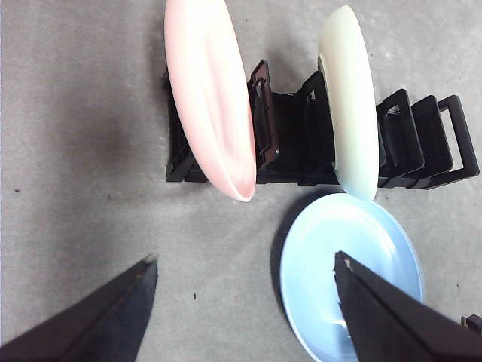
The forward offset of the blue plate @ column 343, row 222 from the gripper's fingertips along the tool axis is 28cm.
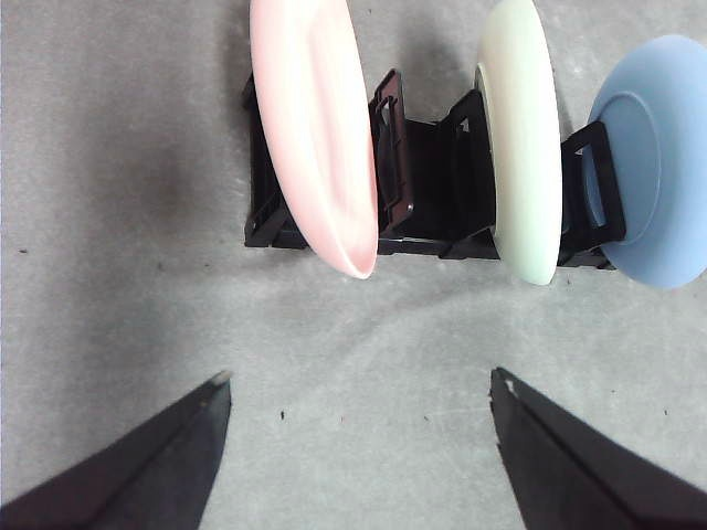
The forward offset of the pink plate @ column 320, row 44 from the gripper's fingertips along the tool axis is 26cm.
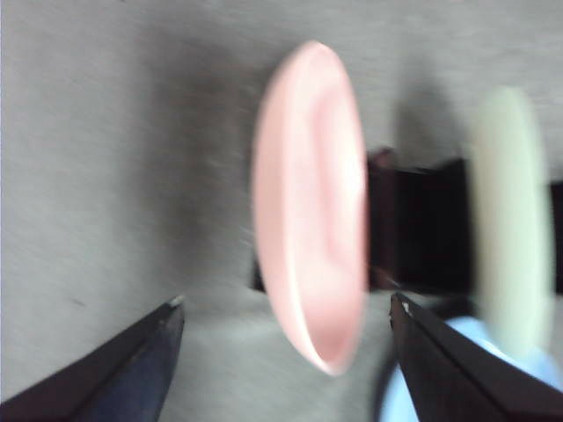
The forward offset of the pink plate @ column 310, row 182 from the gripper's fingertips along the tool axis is 19cm.
